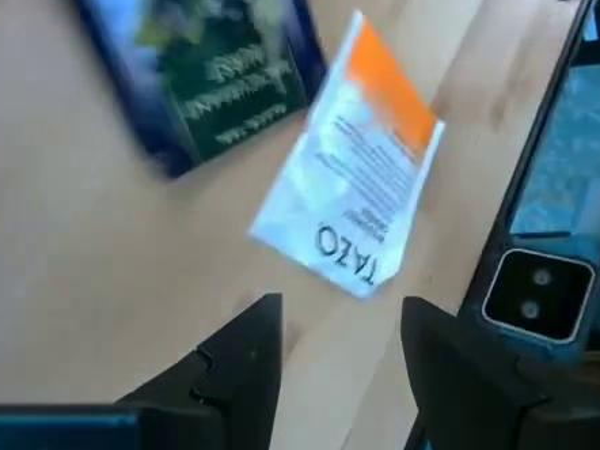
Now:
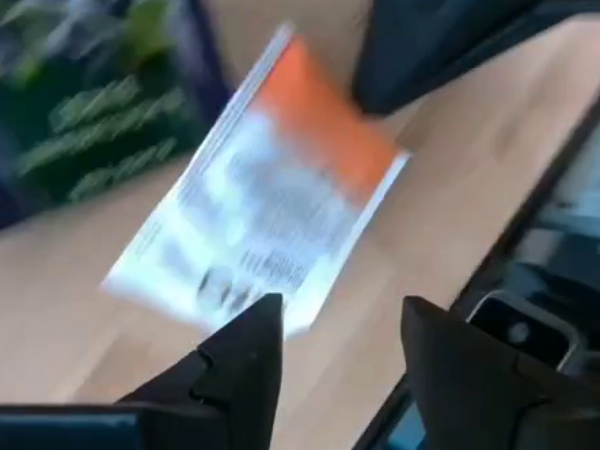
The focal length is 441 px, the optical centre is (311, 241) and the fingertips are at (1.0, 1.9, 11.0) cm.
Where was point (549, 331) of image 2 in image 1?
[570, 267]
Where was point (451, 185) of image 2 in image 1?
[469, 153]
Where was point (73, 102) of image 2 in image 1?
[221, 62]
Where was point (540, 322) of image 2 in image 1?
[562, 261]
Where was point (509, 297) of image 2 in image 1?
[527, 249]
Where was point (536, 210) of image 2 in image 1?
[520, 185]
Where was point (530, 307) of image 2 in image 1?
[548, 254]
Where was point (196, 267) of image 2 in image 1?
[314, 220]
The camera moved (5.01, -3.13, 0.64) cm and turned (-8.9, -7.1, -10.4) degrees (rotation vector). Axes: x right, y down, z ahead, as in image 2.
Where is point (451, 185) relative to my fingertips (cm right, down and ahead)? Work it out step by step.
Same point in image 1: (469, 153)
Lens distortion: small
Corrected for the turn = (469, 153) rotated by (8.9, 7.1, 10.4) degrees = (563, 111)
Parallax in x = 563 - 451 = 112 px
Pixels from centre = 563 - 311 = 252 px
Depth = (focal length · move right - pixels from centre · move ahead) / parallax = (441 · 5.01 - 252 · 0.64) / 112 = (2209.41 - 161.28) / 112 = 2048.13 / 112 = 18.3 cm
Right of the camera = (x - centre x) · depth / focal length = (451 - 311) · 18.3 / 441 = 5.8 cm
Down from the camera = (y - centre y) · depth / focal length = (185 - 241) · 18.3 / 441 = -2.3 cm
From the fingertips = (right, down, depth) - fingertips = (5.8, -2.3, 18.3) - (1.0, 1.9, 11.0) = (4.8, -4.2, 7.3) cm
Would closing now pinch that exact spot? no
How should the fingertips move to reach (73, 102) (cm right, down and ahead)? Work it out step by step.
Same point in image 1: (221, 62)
Lens distortion: small
Corrected for the turn = (221, 62) rotated by (8.9, 7.1, 10.4) degrees = (314, -30)
Parallax in x = 314 - 73 = 241 px
Pixels from centre = 314 - 311 = 3 px
Depth = (focal length · move right - pixels from centre · move ahead) / parallax = (441 · 5.01 - 3 · 0.64) / 241 = (2209.41 - 1.92) / 241 = 2207.49 / 241 = 9.2 cm
Right of the camera = (x - centre x) · depth / focal length = (73 - 311) · 9.2 / 441 = -5.0 cm
Down from the camera = (y - centre y) · depth / focal length = (102 - 241) · 9.2 / 441 = -2.9 cm
From the fingertips = (right, down, depth) - fingertips = (-5.0, -2.9, 9.2) - (1.0, 1.9, 11.0) = (-6.0, -4.8, -1.8) cm
Would closing now pinch that exact spot? no
